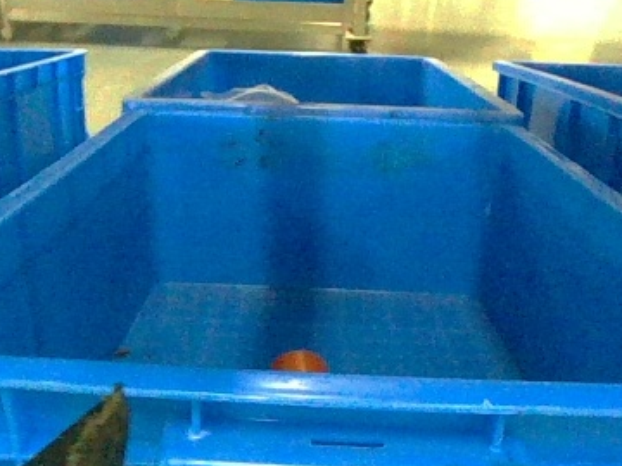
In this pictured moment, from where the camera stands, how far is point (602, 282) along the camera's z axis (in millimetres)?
381

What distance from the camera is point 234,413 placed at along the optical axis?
19.5cm

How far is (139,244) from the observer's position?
571mm

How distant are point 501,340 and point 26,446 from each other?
0.432 metres

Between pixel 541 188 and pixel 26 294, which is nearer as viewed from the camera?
pixel 26 294

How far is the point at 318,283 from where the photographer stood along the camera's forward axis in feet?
2.080

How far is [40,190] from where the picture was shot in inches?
13.83

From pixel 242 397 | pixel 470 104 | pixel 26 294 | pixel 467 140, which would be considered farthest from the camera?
pixel 470 104

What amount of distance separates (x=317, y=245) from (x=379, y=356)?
0.419ft

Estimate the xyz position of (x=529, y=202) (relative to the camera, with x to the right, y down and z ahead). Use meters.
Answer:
(0.161, -0.022, 0.517)

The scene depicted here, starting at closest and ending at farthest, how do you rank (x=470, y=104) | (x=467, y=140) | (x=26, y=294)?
1. (x=26, y=294)
2. (x=467, y=140)
3. (x=470, y=104)

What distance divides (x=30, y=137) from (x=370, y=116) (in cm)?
46.5

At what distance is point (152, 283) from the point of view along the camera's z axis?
24.42 inches

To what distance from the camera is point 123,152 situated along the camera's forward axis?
1.692 ft

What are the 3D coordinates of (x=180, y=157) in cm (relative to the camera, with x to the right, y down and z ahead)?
(-11.1, -6.4, 59.4)

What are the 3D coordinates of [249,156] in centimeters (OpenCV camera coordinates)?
(-5.2, -6.5, 59.5)

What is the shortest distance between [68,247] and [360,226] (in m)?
0.291

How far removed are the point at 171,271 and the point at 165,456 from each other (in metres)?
0.448

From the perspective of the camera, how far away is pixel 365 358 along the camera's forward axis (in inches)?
21.21

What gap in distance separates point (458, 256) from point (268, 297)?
17.4 centimetres

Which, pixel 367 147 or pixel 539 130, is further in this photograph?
pixel 539 130

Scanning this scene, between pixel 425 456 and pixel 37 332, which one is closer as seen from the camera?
pixel 425 456

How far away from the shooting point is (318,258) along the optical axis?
2.054 feet
